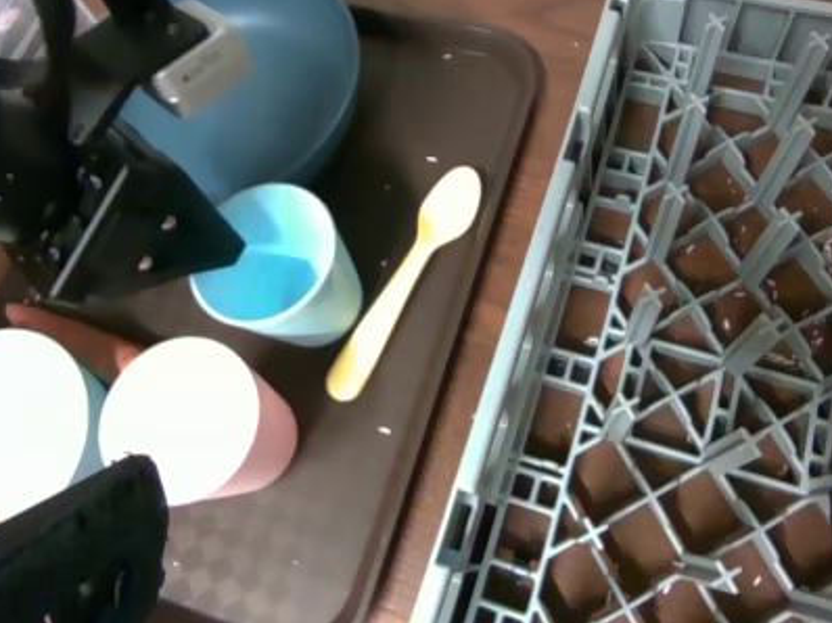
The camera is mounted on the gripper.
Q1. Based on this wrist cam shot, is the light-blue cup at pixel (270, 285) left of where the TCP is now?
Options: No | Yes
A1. Yes

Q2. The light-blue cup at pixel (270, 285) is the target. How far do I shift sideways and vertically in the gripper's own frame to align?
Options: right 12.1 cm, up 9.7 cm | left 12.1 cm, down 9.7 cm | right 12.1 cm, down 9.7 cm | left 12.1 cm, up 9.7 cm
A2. left 12.1 cm, down 9.7 cm

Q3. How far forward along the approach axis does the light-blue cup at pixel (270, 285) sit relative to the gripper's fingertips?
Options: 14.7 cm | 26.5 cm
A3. 26.5 cm

